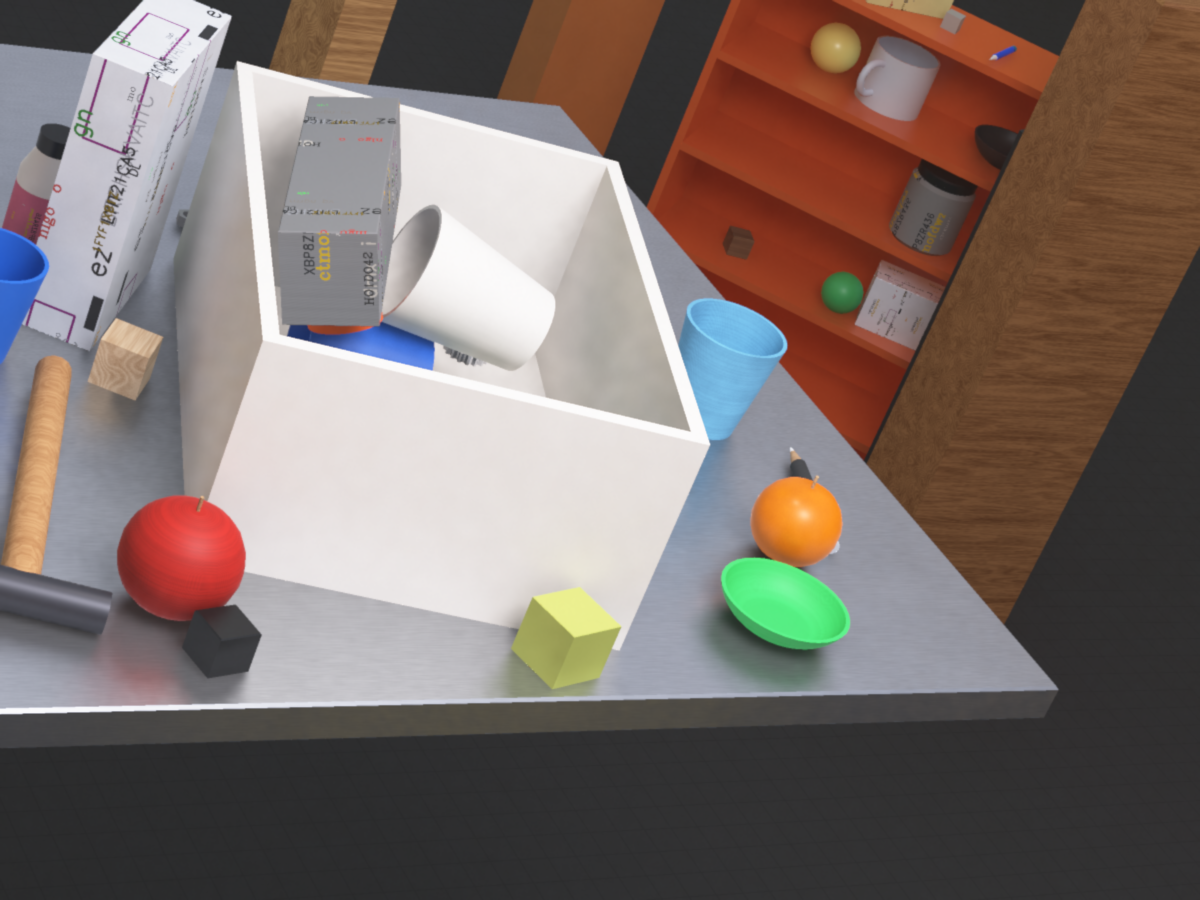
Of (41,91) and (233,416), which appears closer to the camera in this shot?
(233,416)

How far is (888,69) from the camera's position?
3825 millimetres

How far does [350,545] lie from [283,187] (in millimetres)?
394

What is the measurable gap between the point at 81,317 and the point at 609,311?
378 millimetres

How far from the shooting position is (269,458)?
185.3 centimetres

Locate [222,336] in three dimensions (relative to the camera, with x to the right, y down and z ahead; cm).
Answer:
(-25.0, -7.5, 194.3)

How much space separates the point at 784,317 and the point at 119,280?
2147 mm

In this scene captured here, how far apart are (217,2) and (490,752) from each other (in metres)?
1.928

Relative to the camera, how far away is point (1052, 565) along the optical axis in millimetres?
4209

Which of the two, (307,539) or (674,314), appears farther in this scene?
(674,314)

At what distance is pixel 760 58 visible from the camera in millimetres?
3866

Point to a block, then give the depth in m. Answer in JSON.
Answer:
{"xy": [221, 641], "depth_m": 1.771}

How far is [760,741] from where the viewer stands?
3.554 meters

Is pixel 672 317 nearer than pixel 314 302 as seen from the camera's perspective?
No

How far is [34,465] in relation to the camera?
73.55 inches

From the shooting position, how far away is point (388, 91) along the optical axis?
2.618 m

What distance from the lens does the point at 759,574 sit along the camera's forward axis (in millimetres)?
2099

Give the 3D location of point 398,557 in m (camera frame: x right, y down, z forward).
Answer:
(-0.131, 0.070, 1.908)
